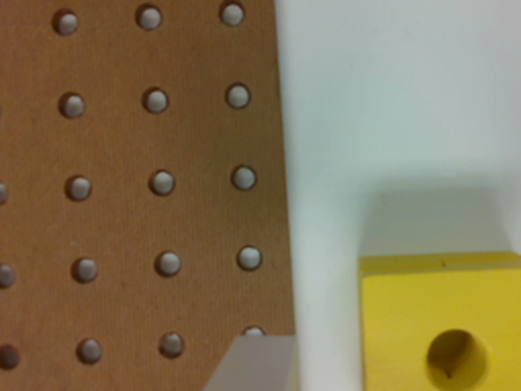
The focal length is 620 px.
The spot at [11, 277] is 0.0 cm above the table.
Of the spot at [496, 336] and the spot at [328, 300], the spot at [328, 300] is lower.
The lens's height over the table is 19.7 cm.
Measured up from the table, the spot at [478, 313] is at 2.9 cm.
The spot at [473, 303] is 2.9 cm above the table.
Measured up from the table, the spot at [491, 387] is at 3.0 cm.
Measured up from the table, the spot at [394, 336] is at 2.9 cm.
